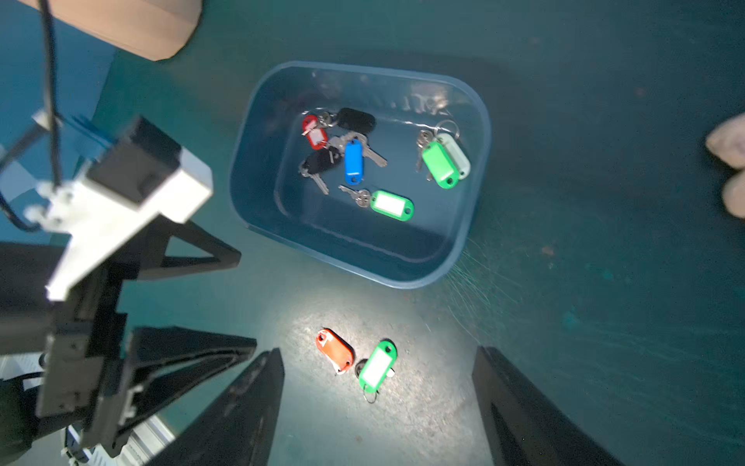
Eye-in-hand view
[request] So is the orange-red tag at pixel [334, 350] left of the fingers, or right of them?
[reply] left
[request] So is the lone green tag at pixel [391, 206] left of the fingers, or right of them?
[reply] right
[request] Work out where to send the fingers, relative to themselves, to reach the small silver metal keys at pixel [376, 158]. [mm]
[reply] 1 mm to the left, 18 mm up and 233 mm forward
[request] Advance the TCP 60 mm along its approach direction: would it remain short of the orange-red tag at pixel [334, 350]? Yes or no?
[reply] yes
[request] Question for the scene: gripper goes 100 mm ahead in its facing direction — is the lone green tag at pixel [391, 206] still beyond it? Yes or no?
[reply] yes
